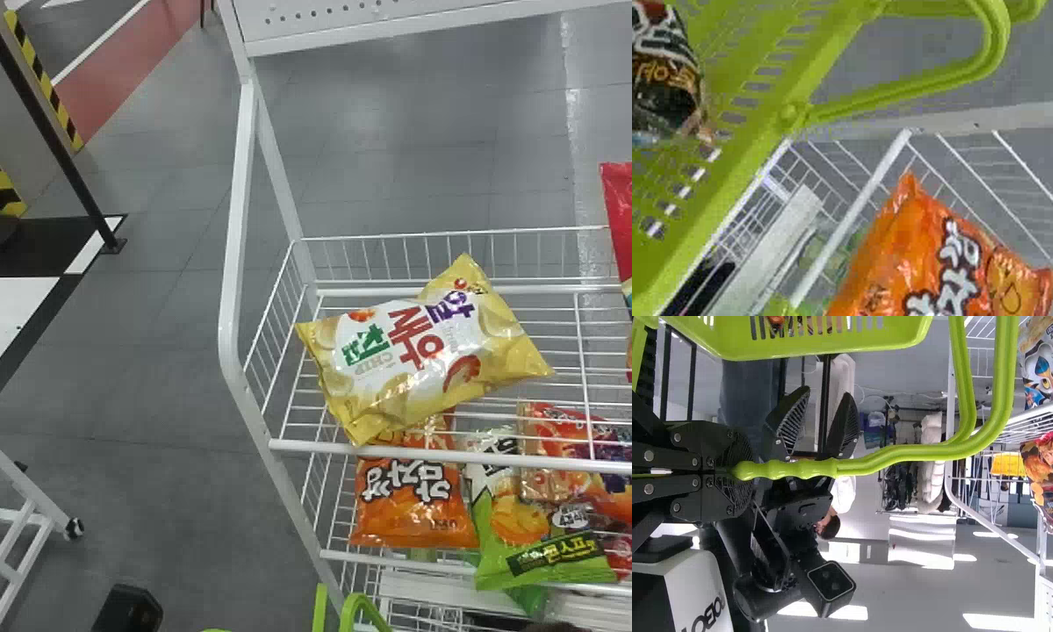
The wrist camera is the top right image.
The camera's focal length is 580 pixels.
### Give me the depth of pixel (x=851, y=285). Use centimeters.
Roughly 58.5 centimeters.

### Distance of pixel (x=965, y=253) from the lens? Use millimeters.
It's roughly 622 millimeters from the lens.

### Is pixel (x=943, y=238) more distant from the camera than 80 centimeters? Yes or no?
No

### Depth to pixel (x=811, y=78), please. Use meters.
It's 0.299 meters away.

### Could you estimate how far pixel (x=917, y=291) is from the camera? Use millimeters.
Looks like 589 millimeters.

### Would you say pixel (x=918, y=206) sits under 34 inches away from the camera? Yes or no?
Yes

